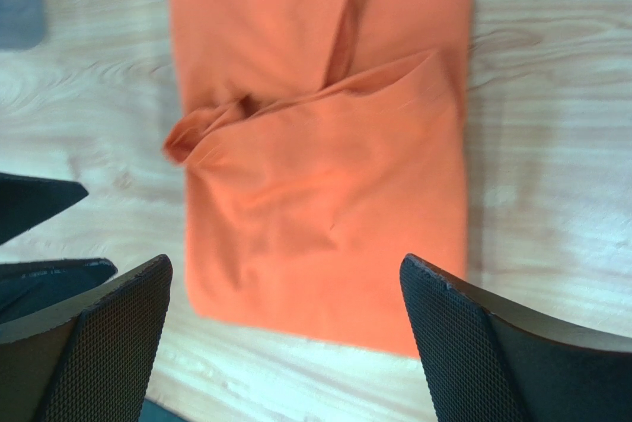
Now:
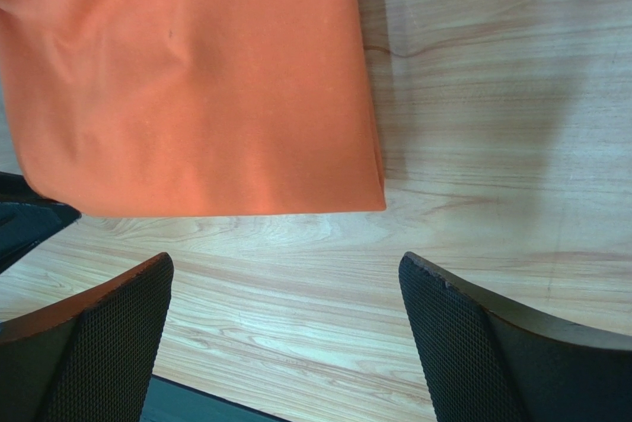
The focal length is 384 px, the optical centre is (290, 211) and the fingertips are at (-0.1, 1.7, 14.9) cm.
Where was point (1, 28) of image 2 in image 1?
[194, 183]
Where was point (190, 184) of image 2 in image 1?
[322, 320]
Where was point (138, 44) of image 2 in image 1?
[304, 225]
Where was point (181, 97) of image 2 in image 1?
[331, 270]
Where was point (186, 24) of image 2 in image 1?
[347, 230]
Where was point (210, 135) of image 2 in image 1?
[345, 292]
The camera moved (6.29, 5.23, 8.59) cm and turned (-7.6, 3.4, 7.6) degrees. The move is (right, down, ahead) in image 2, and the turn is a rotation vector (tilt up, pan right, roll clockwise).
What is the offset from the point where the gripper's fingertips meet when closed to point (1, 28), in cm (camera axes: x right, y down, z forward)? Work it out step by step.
Match in image 1: (194, 183)
Lens distortion: small
Without the rotation = (194, 183) rotated by (7.6, -3.4, -7.6) degrees = (161, 145)
Shift in x = 161 - 1 = 160 px
Pixels from centre = 161 - 290 = -129 px
Depth = (focal length · move right - pixels from centre · move ahead) / shift = (384 · 6.29 - (-129) · 8.59) / 160 = (2415.36 - (-1108.11)) / 160 = 3523.47 / 160 = 22.0 cm
Right of the camera ≈ -16.8 cm
Down from the camera ≈ -10.7 cm
Offset = (right, down, depth) - fingertips = (-16.8, -10.7, 22.0) - (-0.1, 1.7, 14.9) = (-16.7, -12.4, 7.1) cm
If I closed now, would that point be between the fingertips? no
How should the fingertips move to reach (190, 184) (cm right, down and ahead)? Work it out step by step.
Match in image 1: (322, 320)
Lens distortion: small
Without the rotation = (322, 320) rotated by (7.6, -3.4, -7.6) degrees = (309, 263)
Shift in x = 309 - 190 = 119 px
Pixels from centre = 309 - 290 = 19 px
Depth = (focal length · move right - pixels from centre · move ahead) / shift = (384 · 6.29 - 19 · 8.59) / 119 = (2415.36 - 163.21) / 119 = 2252.15 / 119 = 18.9 cm
Right of the camera = (x - centre x) · depth / focal length = (190 - 290) · 18.9 / 384 = -4.9 cm
Down from the camera = (y - centre y) · depth / focal length = (184 - 211) · 18.9 / 384 = -1.3 cm
Offset = (right, down, depth) - fingertips = (-4.9, -1.3, 18.9) - (-0.1, 1.7, 14.9) = (-4.8, -3.0, 4.0) cm
If I closed now, would that point be between the fingertips? no
